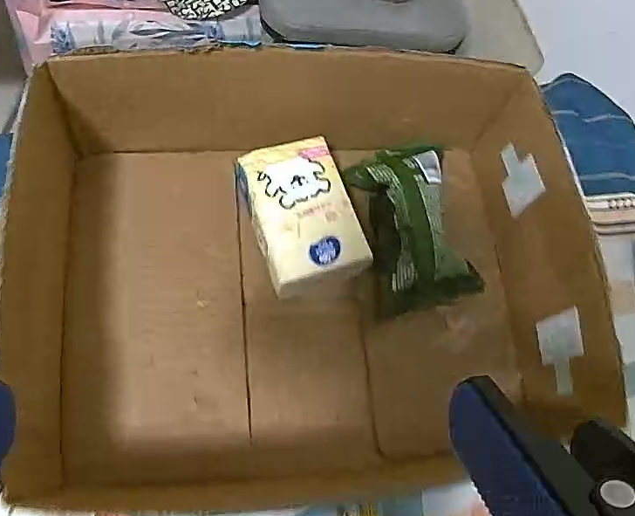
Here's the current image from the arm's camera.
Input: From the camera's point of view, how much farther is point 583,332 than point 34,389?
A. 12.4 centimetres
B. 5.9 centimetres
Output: B. 5.9 centimetres
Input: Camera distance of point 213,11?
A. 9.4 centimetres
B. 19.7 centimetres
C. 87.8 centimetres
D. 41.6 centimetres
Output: C. 87.8 centimetres
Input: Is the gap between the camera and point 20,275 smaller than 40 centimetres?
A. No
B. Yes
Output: B. Yes
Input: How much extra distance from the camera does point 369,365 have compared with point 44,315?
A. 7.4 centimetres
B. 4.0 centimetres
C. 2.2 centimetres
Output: A. 7.4 centimetres
